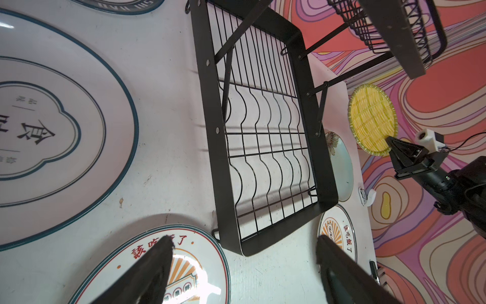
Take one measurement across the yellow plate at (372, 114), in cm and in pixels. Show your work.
Physical span ≈ 17.6 cm
Edges: (365, 84), (380, 155)
Span in the image = √((380 − 365)² + (155 − 84)²) = 73 px
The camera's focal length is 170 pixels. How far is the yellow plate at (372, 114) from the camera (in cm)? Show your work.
Distance = focal length × physical span ÷ span in the image = 170 × 17.6 ÷ 73 = 41.0 cm
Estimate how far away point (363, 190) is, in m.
0.626
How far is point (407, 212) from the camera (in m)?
0.608
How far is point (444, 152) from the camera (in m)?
0.394
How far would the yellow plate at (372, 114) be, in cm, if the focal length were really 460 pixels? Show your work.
Distance = focal length × physical span ÷ span in the image = 460 × 17.6 ÷ 73 = 110.9 cm
